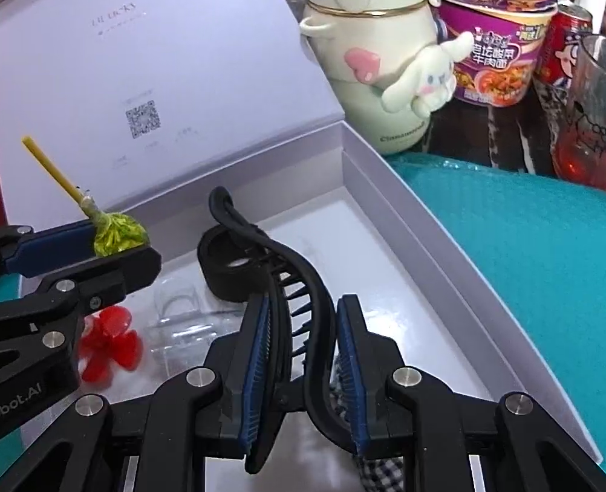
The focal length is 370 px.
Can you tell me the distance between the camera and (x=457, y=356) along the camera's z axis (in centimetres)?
17.4

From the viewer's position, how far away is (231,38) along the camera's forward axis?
19.9cm

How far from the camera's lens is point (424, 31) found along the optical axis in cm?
19.5

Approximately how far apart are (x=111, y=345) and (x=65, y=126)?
0.446 ft

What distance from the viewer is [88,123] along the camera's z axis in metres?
0.188

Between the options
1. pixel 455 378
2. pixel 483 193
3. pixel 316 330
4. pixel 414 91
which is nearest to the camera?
pixel 316 330

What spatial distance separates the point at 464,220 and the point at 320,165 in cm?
9.7

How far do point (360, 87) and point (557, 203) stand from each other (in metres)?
0.153

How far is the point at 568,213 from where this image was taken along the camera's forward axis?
0.200 metres

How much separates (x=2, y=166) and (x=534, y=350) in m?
0.303

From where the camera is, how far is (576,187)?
0.207 meters

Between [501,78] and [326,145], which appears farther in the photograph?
[501,78]

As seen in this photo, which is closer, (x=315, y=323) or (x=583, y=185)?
(x=315, y=323)

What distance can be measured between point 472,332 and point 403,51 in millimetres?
163

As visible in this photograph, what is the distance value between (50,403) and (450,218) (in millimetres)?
223

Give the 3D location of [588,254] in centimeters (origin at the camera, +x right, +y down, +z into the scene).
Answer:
(17.8, 1.0, 18.3)

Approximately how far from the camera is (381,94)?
0.699 feet

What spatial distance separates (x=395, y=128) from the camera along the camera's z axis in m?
0.238

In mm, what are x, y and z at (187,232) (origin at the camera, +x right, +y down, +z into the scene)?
(-71, -8, 223)

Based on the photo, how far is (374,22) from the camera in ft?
0.606

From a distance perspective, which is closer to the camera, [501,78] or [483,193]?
[483,193]

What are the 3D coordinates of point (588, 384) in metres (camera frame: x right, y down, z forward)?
(0.153, 0.080, 0.148)

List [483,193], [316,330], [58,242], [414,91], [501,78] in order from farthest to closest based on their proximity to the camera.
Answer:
[501,78] > [483,193] > [414,91] > [58,242] > [316,330]
